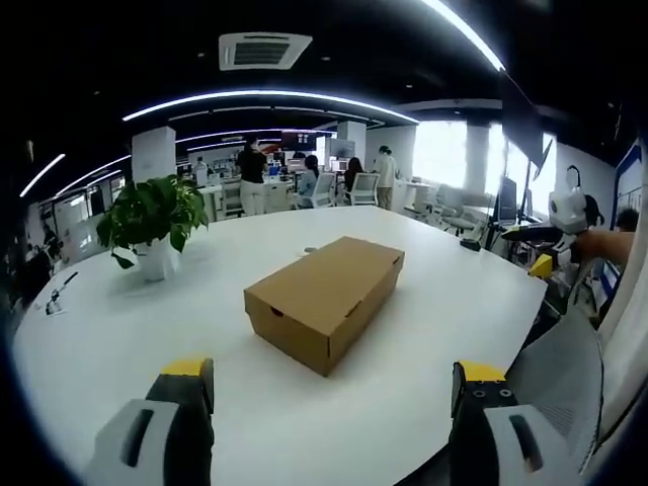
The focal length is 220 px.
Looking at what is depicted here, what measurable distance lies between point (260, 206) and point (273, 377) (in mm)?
2828

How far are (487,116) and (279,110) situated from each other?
4.840 m

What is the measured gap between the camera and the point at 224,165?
5102mm

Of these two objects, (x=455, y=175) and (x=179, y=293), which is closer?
(x=179, y=293)

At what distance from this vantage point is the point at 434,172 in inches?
166.80

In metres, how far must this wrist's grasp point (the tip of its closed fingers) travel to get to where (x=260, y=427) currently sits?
0.185

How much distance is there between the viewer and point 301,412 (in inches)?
8.65

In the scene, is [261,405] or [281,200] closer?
[261,405]

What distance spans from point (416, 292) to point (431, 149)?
509.7 centimetres

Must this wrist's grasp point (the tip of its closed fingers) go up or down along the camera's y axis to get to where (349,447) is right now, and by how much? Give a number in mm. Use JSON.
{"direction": "down", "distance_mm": 159}

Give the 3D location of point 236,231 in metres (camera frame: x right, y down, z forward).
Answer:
(-0.421, -0.142, 0.849)

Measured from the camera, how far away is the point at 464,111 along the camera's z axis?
3.066 meters

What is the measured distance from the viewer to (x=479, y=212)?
1871 mm

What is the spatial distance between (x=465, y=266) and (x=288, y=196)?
285.3 cm

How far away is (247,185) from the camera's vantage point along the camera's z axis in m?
2.503

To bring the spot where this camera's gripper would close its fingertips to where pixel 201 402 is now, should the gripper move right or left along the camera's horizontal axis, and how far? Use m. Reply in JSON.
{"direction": "left", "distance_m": 0.049}

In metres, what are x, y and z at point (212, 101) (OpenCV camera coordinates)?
(-2.530, -3.378, 2.912)

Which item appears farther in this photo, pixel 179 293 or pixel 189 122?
pixel 189 122

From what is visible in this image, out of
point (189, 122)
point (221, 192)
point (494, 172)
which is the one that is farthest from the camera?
point (189, 122)

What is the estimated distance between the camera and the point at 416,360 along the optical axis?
0.297m

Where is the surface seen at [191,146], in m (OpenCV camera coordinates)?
(-4.188, -3.479, 4.543)

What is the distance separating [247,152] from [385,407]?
2.853 m

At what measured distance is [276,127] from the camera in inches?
204.65

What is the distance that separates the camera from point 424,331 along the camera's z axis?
14.00 inches

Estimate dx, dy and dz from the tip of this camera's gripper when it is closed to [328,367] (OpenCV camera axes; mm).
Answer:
(-5, 88, 141)

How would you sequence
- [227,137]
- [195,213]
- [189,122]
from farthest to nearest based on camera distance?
[227,137] → [189,122] → [195,213]

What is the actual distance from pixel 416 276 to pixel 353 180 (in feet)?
9.141
